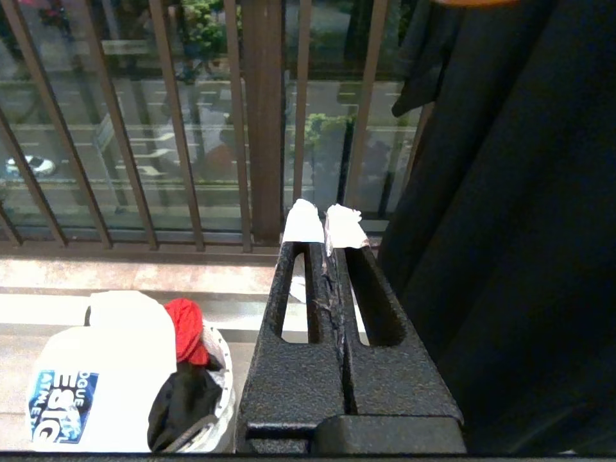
[request] Distance between the garment at (99, 365) and the spot at pixel (382, 72) please
Roughly is fine. Use a full sentence.
[reply] Measured point to point, the garment at (99, 365) and the spot at pixel (382, 72) are 80 centimeters apart.
[request] Distance, the basket at (217, 385) to the spot at pixel (244, 160)? Roughly is fine. Use a full sentence.
[reply] The vector from the basket at (217, 385) to the spot at pixel (244, 160) has a length of 49 centimeters.
[request] What's the distance from my viewpoint to the garment at (99, 365)? Roughly is fine. Use a full sentence.
[reply] The estimated depth of the garment at (99, 365) from the camera is 82 centimeters.
[request] Is the spot at pixel (9, 443) or the spot at pixel (382, 72) the nearer one? Use a full sentence.
[reply] Checking the spot at pixel (9, 443) against the spot at pixel (382, 72), the one with less depth is the spot at pixel (382, 72).
[request] depth from camera for the basket at (217, 385)
Roughly is fine. Use a full sentence.
[reply] The basket at (217, 385) appears at a camera distance of 87 centimeters.
[request] Estimate depth: the spot at pixel (208, 317). Roughly is fine. Use a full sentence.
[reply] By my estimate, the spot at pixel (208, 317) is 121 centimeters from the camera.
[request] Estimate depth: the spot at pixel (69, 98). Roughly is fine. Use a full sentence.
[reply] The camera sees the spot at pixel (69, 98) at a depth of 83 centimeters.
[request] Report the point-to-point distance between the spot at pixel (33, 394) and the spot at pixel (69, 98). Roughly is fine. Use a full sentence.
[reply] The spot at pixel (33, 394) and the spot at pixel (69, 98) sit about 60 centimeters from each other.
